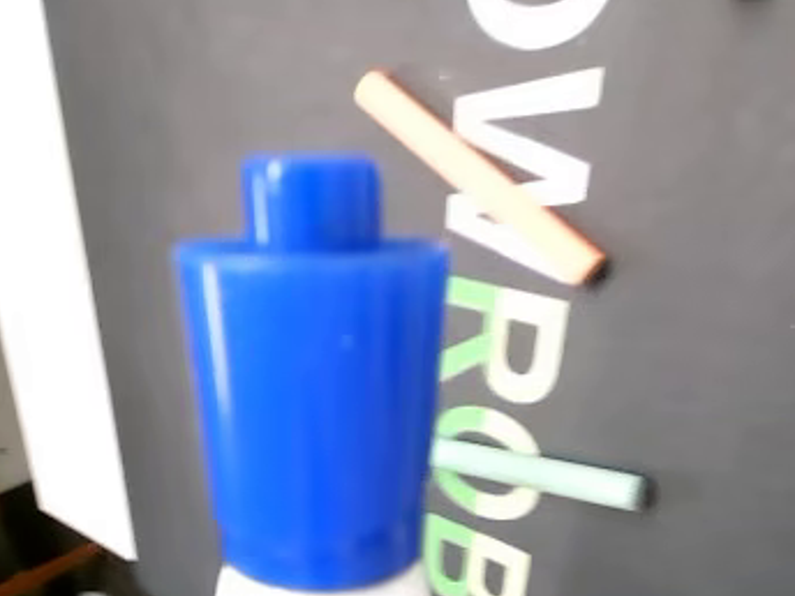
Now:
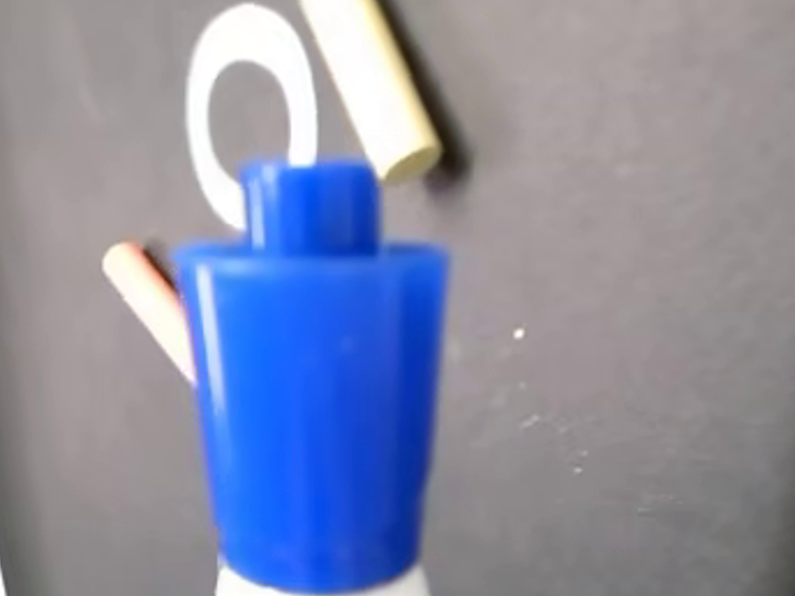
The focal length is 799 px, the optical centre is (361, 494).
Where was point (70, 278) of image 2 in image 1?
[277, 122]
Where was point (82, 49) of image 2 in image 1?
out of view
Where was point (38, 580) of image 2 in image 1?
[169, 436]
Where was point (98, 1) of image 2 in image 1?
out of view
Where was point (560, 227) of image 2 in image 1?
out of view
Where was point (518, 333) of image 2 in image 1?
out of view
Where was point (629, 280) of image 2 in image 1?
out of view
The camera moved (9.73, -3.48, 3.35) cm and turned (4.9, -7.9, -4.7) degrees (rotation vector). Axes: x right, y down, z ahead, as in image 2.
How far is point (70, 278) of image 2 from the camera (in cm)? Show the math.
Same point in image 1: (277, 122)
Lens distortion: small
Without the rotation = (277, 122) rotated by (-4.9, 7.9, 4.7) degrees = (415, 202)
Shift in x = 415 - 70 = 345 px
Pixels from centre = 415 - 361 = 54 px
Depth = (focal length × move right - pixels from centre × move ahead) / shift = (799 × 9.73 - 54 × 3.35) / 345 = (7774.27 - 180.9) / 345 = 7593.37 / 345 = 22.0 cm
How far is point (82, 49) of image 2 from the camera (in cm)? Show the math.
Same point in image 1: out of view, so can't triangulate
Depth by eye ≈ 18.5 cm
